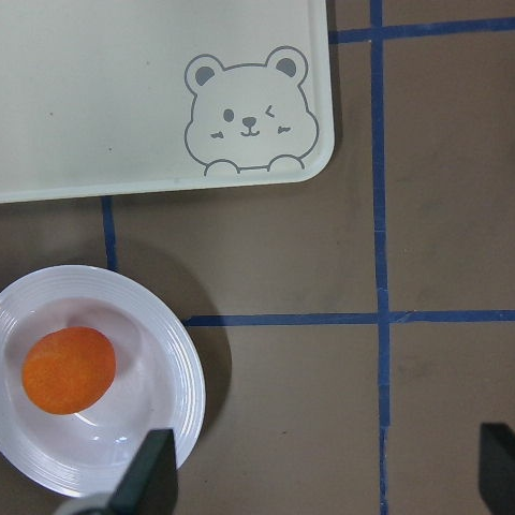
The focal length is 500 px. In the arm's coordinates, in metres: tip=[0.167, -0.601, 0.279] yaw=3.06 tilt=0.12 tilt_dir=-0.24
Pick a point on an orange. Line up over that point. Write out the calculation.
Orange: pixel (69, 367)
Spot straight below the gripper: (339, 291)
Error right in the image ≈ -0.221 m
Error up in the image ≈ -0.053 m
Image right, in the arm's axes = (cos(yaw), sin(yaw)) = (cos(3.06), sin(3.06)) = (-0.997, 0.082)
Image up, in the arm's axes = (-sin(yaw), cos(yaw)) = (-0.082, -0.997)
Move = error right · image right + error up · image up = -0.221 · (-0.997, 0.082) + (-0.053) · (-0.082, -0.997) = (0.225, 0.035) m
Goal = tip + move = (0.167, -0.601) + (0.225, 0.035) = (0.392, -0.566) m
Length of the move = √(0.225² + 0.035²) = 0.228 m
Lined up already (within 0.02 m)? 0.228 ≥ 0.02, so no
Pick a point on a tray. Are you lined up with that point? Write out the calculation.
Tray: pixel (74, 97)
Spot straight below the gripper: (339, 291)
Error right in the image ≈ -0.232 m
Error up in the image ≈ 0.177 m
Image right, in the arm's axes = (cos(yaw), sin(yaw)) = (cos(3.06), sin(3.06)) = (-0.997, 0.082)
Image up, in the arm's axes = (-sin(yaw), cos(yaw)) = (-0.082, -0.997)
Move = error right · image right + error up · image up = -0.232 · (-0.997, 0.082) + 0.177 · (-0.082, -0.997) = (0.217, -0.195) m
Goal = tip + move = (0.167, -0.601) + (0.217, -0.195) = (0.384, -0.796) m
Length of the move = √(0.217² + (-0.195)²) = 0.292 m
Lined up (within 0.02 m)? 0.292 ≥ 0.02, so no
